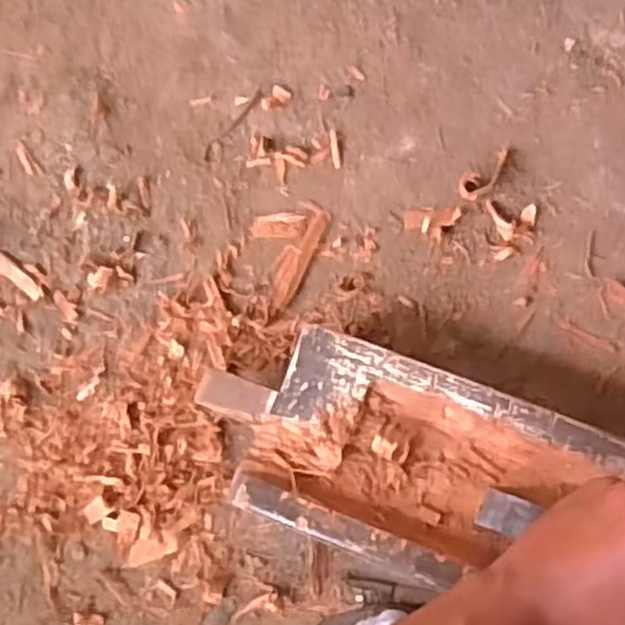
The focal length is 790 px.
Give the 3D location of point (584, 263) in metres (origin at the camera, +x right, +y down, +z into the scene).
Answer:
(0.194, -0.034, 0.552)

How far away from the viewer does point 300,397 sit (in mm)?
520

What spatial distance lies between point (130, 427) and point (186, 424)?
0.144ft

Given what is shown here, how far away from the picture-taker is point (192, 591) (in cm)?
57.5

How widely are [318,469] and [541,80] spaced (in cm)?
32.8

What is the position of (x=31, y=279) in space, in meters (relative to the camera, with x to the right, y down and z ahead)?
(-0.216, -0.023, 0.637)

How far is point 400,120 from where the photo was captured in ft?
1.98

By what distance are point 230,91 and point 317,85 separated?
6.6 centimetres

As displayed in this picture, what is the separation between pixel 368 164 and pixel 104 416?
10.88 inches

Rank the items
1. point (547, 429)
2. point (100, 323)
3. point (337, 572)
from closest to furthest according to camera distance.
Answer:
point (547, 429) → point (337, 572) → point (100, 323)

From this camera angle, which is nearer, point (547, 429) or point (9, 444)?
point (547, 429)

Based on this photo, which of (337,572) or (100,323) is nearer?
(337,572)

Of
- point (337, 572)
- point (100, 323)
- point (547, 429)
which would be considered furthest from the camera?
point (100, 323)

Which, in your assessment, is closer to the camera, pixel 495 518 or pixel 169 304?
pixel 495 518

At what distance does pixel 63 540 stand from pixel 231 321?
211mm

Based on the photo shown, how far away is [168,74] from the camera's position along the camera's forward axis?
2.085 ft

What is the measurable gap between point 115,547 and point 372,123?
37.3 cm

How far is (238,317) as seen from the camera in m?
0.60

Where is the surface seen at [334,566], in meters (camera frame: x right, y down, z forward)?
(0.016, 0.188, 0.562)

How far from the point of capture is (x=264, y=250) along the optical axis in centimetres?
60.7

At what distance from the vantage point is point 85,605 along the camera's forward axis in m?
0.59

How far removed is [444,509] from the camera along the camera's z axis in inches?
20.25

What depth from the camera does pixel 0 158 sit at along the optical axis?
656 mm
